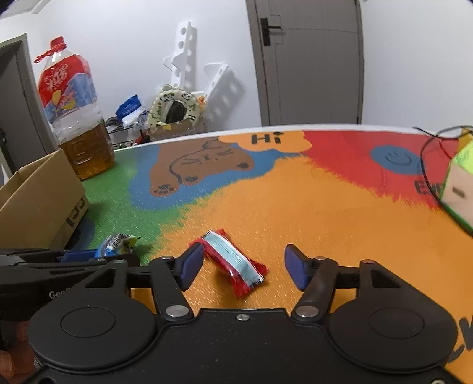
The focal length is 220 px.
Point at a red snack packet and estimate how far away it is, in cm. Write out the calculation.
Location: (247, 273)
Edges: (210, 230), (255, 286)
Apparent size = sqrt((255 - 210)**2 + (286 - 230)**2) = 72 px
Physical size ~ 5.4 cm
Distance = focal length * physical size / apparent size = 220 * 5.4 / 72 = 16.5 cm
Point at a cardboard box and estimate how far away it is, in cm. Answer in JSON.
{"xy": [53, 183], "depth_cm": 19.3}
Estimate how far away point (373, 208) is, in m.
0.200
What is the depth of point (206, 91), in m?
1.543
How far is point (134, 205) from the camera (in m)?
0.262
